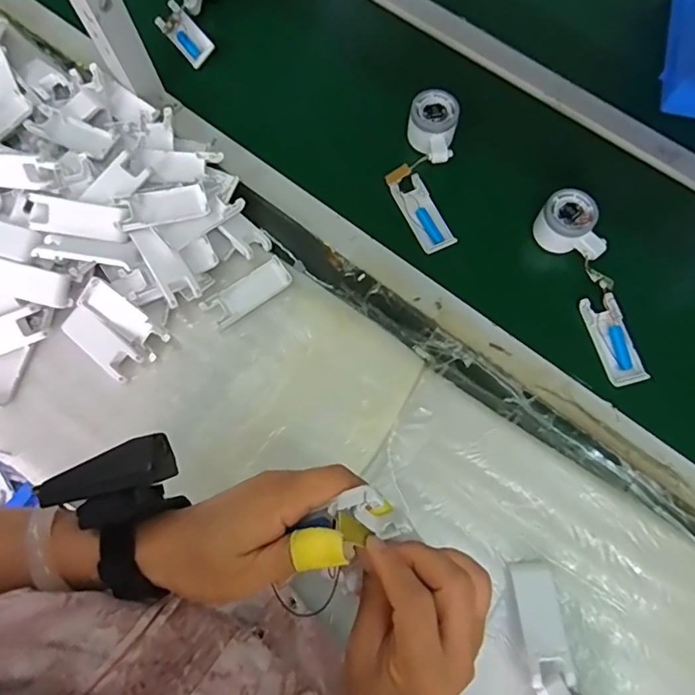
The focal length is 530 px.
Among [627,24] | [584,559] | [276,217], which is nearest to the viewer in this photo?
[584,559]

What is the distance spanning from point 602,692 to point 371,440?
1.026 feet

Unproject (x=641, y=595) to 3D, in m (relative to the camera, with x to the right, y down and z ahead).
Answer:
(0.287, 0.243, 0.514)

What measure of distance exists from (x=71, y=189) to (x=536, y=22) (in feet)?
2.237

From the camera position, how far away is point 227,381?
583 millimetres

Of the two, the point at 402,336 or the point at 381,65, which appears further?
the point at 381,65

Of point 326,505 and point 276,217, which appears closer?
point 326,505

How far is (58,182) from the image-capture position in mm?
588

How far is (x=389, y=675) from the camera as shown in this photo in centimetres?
27.1

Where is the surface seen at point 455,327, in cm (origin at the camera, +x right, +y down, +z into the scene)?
(12.4, -2.3, 60.5)

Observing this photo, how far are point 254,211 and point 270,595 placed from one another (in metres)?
0.416

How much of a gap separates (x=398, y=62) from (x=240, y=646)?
29.30 inches

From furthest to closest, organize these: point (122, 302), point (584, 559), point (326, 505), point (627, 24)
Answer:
1. point (627, 24)
2. point (122, 302)
3. point (584, 559)
4. point (326, 505)

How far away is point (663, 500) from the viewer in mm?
540

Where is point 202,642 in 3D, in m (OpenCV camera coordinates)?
(-0.081, 0.166, 0.295)

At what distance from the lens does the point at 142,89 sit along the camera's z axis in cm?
66.4

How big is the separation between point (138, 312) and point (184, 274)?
6.6 centimetres

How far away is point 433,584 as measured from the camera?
282 millimetres

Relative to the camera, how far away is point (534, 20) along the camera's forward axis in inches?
30.28

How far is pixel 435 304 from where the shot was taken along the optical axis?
0.613 meters

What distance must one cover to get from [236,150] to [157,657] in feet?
1.857

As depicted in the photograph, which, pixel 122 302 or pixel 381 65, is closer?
pixel 122 302

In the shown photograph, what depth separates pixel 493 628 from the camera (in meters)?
0.508
